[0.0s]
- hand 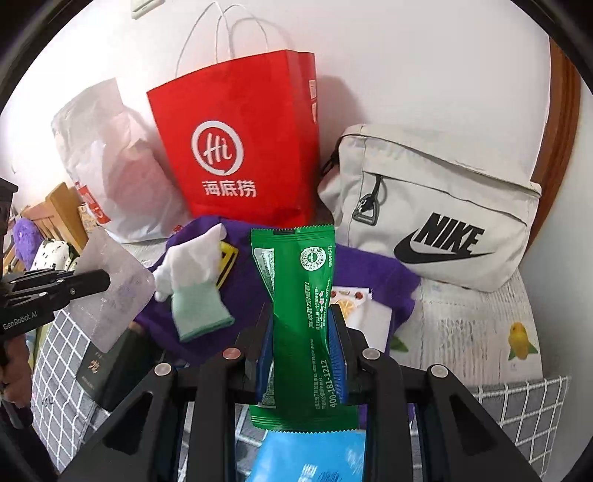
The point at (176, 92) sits 21.7 cm from the camera.
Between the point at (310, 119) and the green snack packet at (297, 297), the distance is 25.5 cm.
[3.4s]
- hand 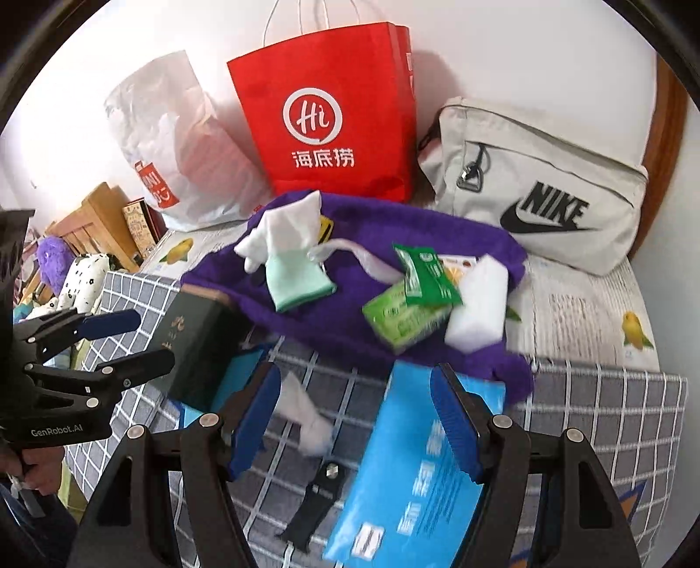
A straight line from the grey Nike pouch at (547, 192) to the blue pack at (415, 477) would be 32.1 cm long.
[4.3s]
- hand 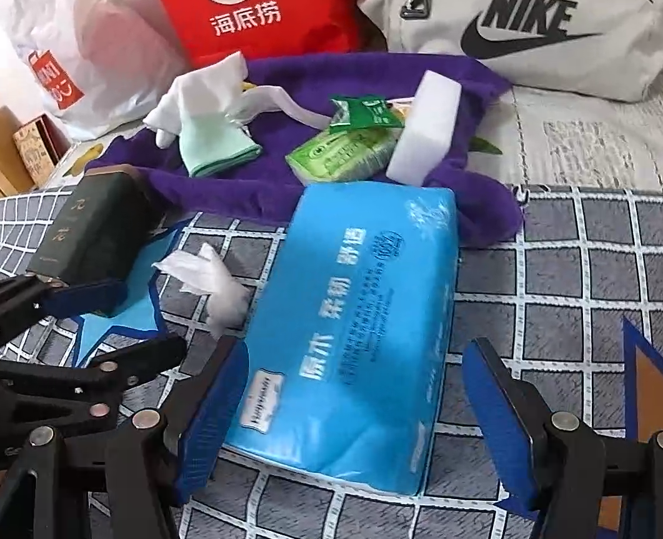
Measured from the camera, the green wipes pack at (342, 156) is 27.4 cm away.
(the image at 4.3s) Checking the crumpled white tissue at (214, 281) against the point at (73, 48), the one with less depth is the crumpled white tissue at (214, 281).
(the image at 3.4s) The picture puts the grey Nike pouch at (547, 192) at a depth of 24.2 cm.
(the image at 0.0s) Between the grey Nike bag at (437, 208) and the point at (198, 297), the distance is 30.8 cm.
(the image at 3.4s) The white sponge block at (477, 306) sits 21.4 cm from the camera.
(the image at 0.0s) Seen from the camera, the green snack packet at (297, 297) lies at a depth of 12.3 cm.
